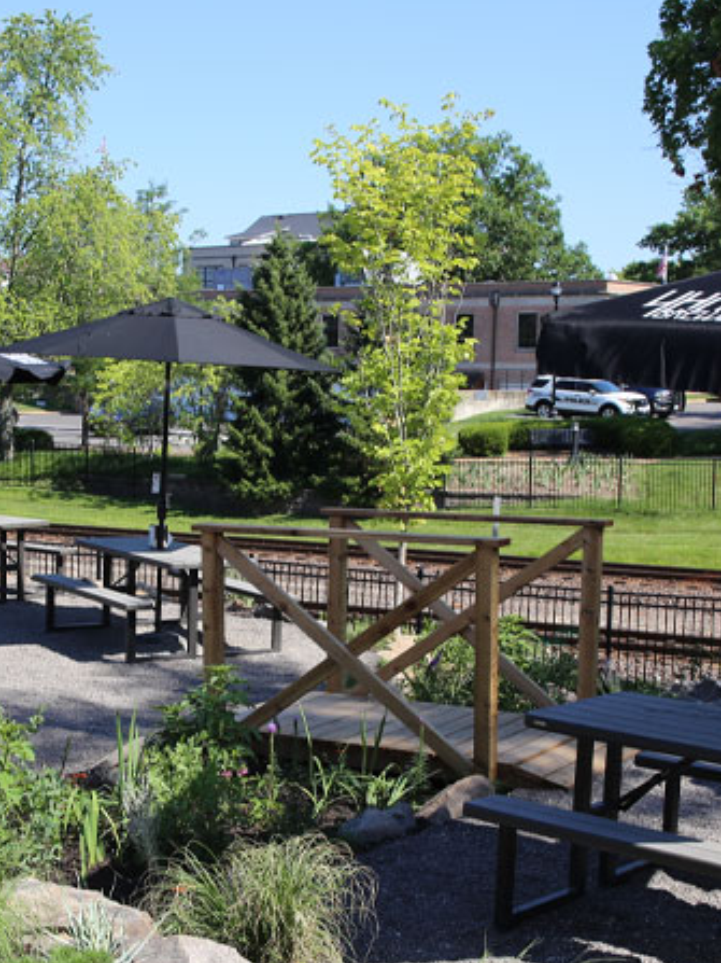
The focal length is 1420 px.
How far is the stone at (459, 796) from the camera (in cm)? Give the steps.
Edge pixels: (422, 824), (488, 778)
Real size: about 40.9 cm
Size in the image = sqrt((488 - 422)^2 + (824 - 778)^2) = 80 px
Depth = focal length * real size / size in the image = 1420 * 40.9 / 80 = 726.0 cm
